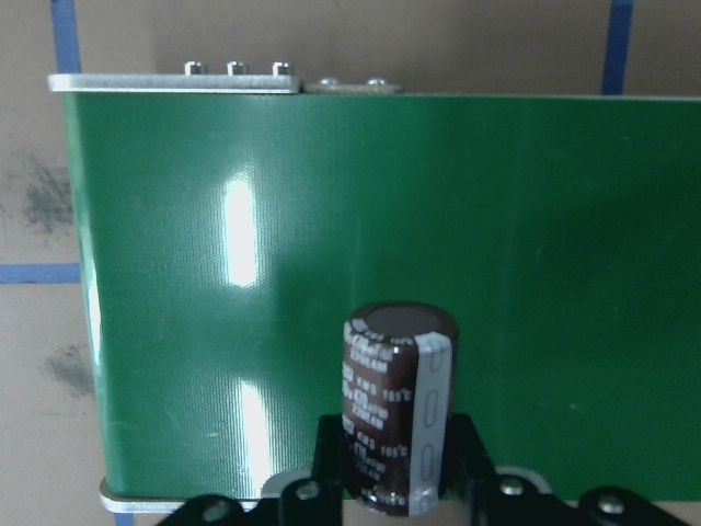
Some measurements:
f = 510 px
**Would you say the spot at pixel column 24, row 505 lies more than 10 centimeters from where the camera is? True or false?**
true

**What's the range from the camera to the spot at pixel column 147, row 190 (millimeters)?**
Maybe 168 millimeters.

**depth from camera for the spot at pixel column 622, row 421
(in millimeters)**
187 millimeters, roughly.

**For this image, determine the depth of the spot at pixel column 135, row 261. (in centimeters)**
Roughly 17.4 centimeters from the viewpoint.

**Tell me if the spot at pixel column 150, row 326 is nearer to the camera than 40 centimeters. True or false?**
true

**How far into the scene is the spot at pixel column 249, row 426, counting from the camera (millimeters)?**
It's 188 millimeters away.

